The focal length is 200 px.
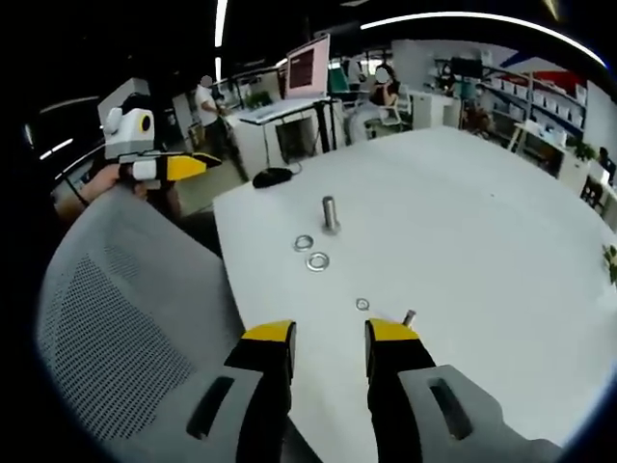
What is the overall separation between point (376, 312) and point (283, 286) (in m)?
0.135

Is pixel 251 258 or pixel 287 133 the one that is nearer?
pixel 251 258

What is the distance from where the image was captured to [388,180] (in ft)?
1.538

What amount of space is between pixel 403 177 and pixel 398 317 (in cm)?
36.3

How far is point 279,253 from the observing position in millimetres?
339

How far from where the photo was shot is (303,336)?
0.226 meters

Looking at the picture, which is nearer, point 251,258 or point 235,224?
point 251,258

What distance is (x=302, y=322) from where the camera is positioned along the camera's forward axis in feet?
0.789

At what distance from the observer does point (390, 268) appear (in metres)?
0.283

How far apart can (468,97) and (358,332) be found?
14.015 feet

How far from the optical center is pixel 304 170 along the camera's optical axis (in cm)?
57.1

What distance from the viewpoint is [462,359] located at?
0.163 metres

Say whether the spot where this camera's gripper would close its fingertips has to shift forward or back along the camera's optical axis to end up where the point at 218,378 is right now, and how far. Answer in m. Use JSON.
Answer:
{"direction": "back", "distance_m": 0.075}

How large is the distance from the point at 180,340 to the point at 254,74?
200.30 inches

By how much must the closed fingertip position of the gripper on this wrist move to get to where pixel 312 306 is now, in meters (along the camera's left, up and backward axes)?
(0.023, -0.045, -0.129)

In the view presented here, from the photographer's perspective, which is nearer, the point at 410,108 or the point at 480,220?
the point at 480,220

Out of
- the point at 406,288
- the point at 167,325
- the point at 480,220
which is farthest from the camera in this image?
the point at 480,220

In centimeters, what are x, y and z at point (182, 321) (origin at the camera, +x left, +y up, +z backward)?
(16.3, -10.7, -17.9)

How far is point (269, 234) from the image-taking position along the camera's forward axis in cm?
37.7

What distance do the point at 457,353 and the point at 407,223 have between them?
0.790 feet

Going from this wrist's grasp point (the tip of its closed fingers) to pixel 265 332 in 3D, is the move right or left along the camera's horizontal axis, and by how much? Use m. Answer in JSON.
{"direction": "left", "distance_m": 0.039}

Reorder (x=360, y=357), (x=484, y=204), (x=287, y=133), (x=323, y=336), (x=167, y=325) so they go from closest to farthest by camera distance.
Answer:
1. (x=167, y=325)
2. (x=360, y=357)
3. (x=323, y=336)
4. (x=484, y=204)
5. (x=287, y=133)

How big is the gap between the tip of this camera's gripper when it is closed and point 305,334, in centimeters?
12.8

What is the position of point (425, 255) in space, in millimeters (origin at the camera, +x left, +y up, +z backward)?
(-163, -39, -290)

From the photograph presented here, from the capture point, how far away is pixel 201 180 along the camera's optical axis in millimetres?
2778

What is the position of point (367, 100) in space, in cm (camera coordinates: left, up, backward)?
(-54.8, 155.5, -204.3)

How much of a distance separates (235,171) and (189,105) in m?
2.619
